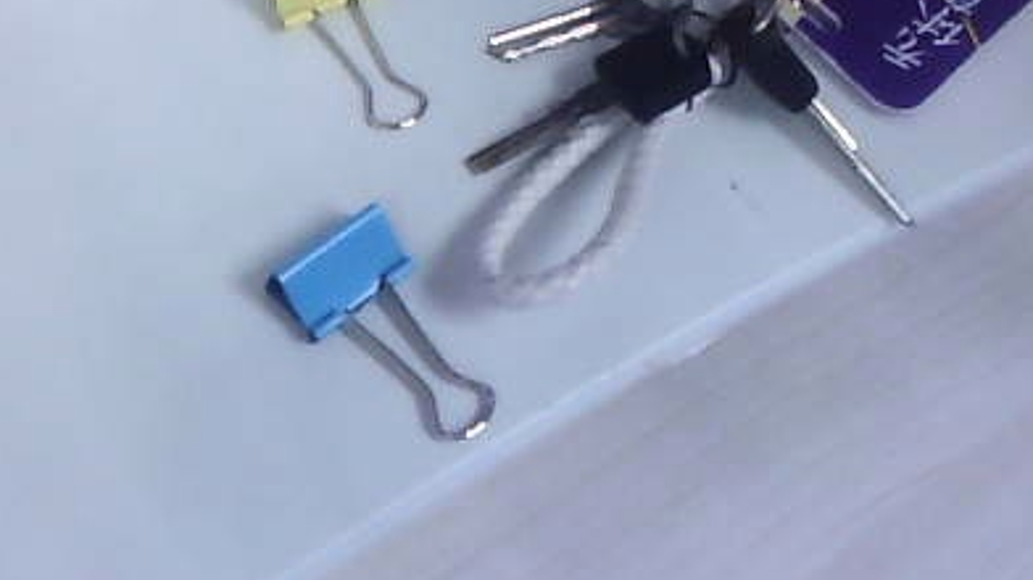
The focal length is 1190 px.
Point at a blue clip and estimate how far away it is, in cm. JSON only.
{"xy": [351, 267], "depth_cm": 23.0}
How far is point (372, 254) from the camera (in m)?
0.233
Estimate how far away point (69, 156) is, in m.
0.237
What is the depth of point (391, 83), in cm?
26.0
